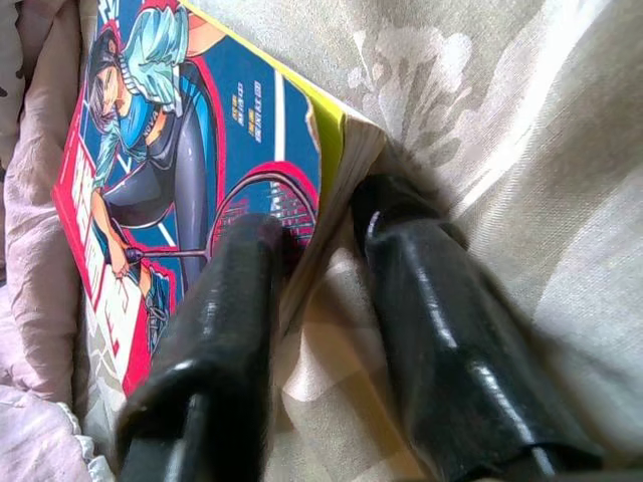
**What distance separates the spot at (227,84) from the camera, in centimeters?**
11.9 centimeters

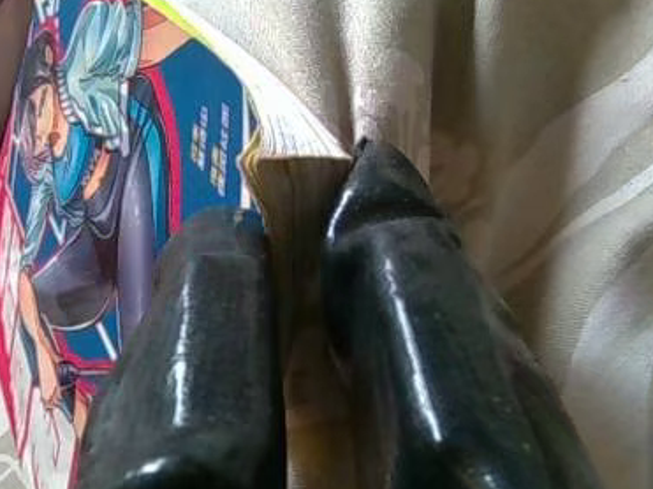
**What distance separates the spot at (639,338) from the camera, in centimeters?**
9.5 centimeters

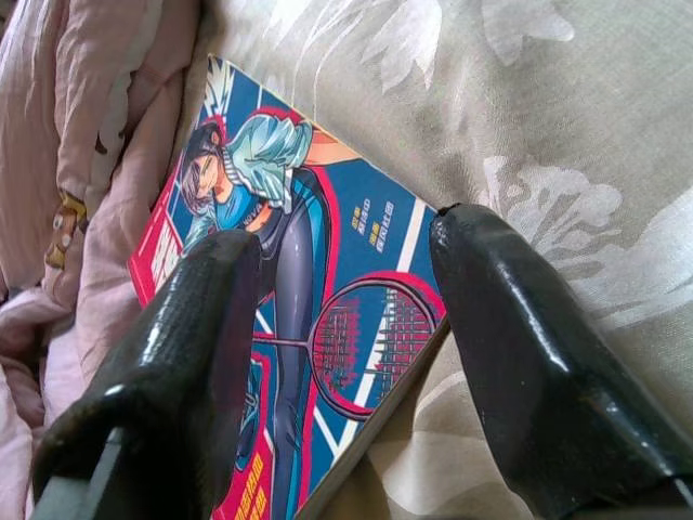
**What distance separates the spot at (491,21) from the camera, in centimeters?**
11.4 centimeters

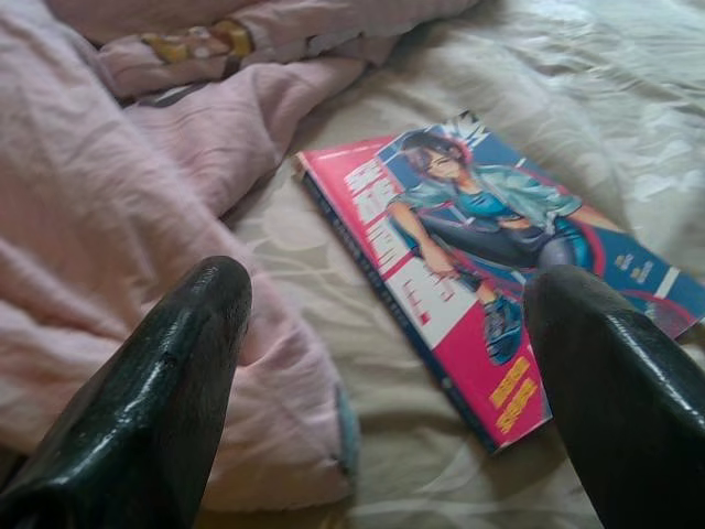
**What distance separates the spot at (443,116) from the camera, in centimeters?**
34.5 centimeters

